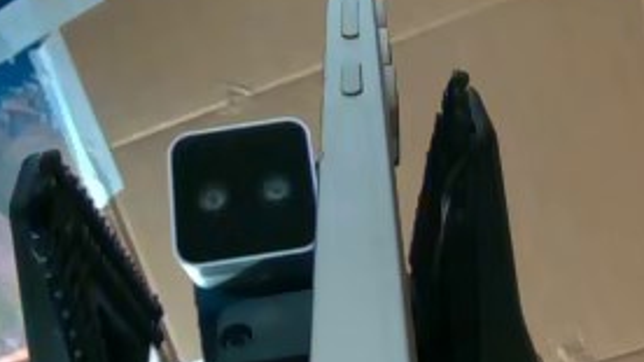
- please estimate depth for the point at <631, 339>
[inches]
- 29.9 in
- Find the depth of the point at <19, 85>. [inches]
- 31.7 in
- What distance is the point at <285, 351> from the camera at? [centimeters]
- 17.8 cm
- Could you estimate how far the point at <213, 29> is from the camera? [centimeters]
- 76.5 cm
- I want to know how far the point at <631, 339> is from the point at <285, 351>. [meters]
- 0.676 m
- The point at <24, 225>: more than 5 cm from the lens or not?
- yes
